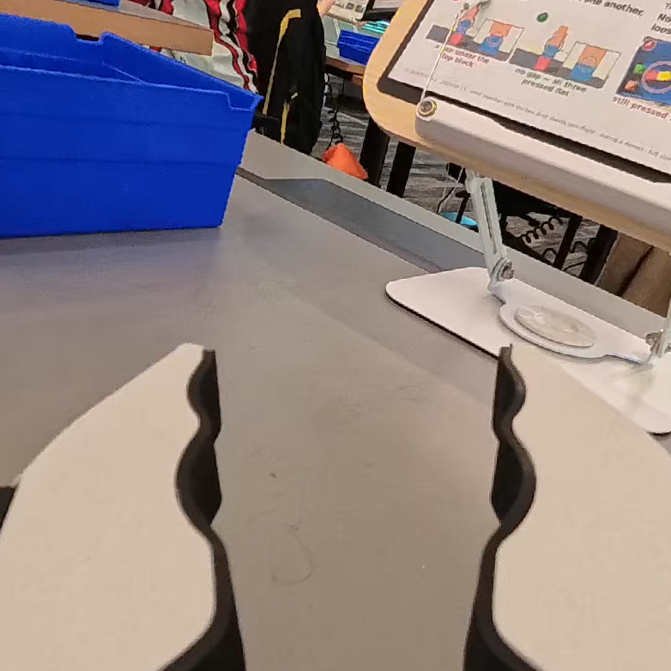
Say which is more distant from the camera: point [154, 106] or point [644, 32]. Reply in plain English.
Point [154, 106], by depth.
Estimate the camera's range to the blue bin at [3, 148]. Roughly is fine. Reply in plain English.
16in, roughly.
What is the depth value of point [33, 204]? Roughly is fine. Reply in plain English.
Maybe 17in.
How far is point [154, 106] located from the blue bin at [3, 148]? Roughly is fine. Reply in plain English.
That's roughly 4in.
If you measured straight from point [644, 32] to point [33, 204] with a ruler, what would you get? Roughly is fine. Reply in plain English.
The distance is about 15in.
